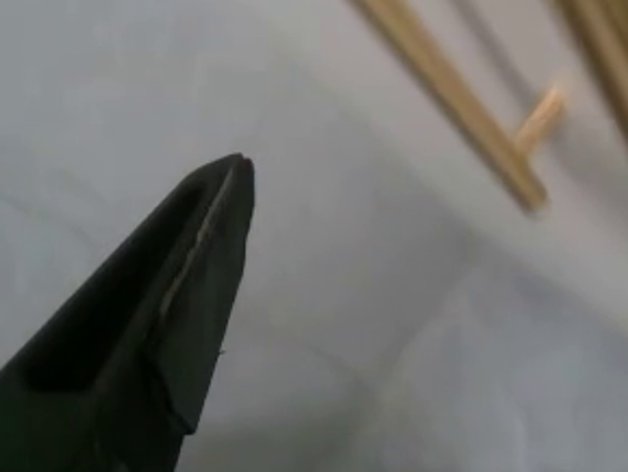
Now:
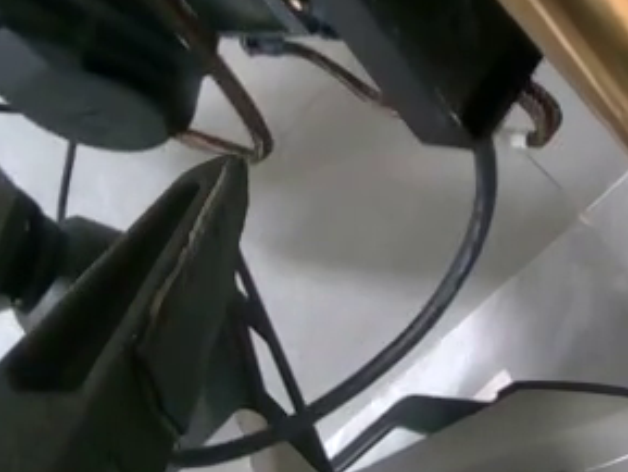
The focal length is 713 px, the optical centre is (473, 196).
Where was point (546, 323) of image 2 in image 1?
out of view
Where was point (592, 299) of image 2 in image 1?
out of view
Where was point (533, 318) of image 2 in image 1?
out of view
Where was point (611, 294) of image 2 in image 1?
out of view
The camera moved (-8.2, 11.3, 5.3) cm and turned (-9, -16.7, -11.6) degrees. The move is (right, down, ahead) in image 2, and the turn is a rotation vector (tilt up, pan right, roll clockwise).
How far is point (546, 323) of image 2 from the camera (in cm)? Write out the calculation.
Match in image 1: out of view, so can't triangulate
Depth ≈ 95.9 cm
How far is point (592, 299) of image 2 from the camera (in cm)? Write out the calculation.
Match in image 1: out of view, so can't triangulate
Depth ≈ 92.6 cm
